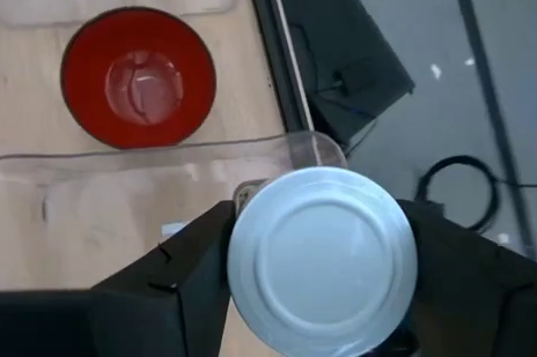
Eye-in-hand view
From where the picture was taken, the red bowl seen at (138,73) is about 318 millimetres away.
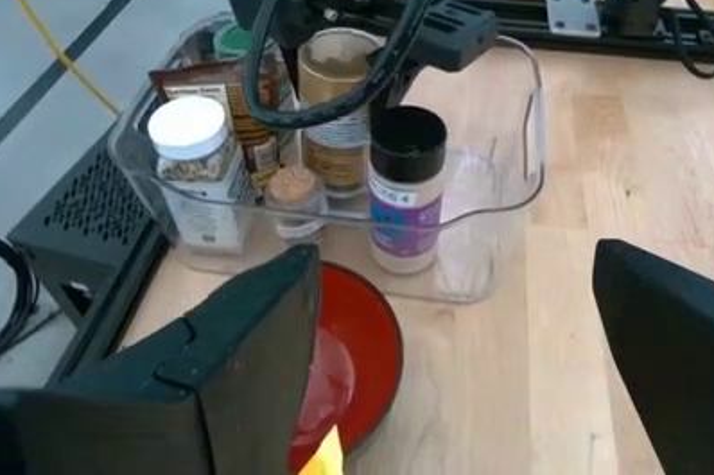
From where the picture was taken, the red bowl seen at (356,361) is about 314 millimetres away.
